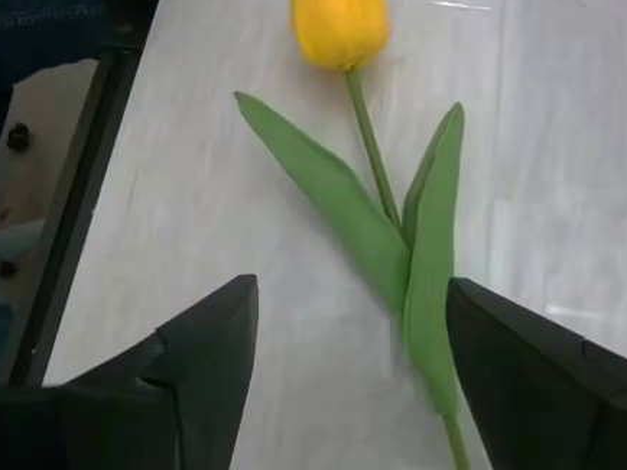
The yellow tulip at pixel (338,12) relative to the end effector axis, up/down, as seen from the wrist camera (meters)? Use signs: + is up.
Answer:
0.063
What's the approach-axis offset to the yellow tulip at pixel (338,12) from the fingertips (meters)?
Answer:
0.072
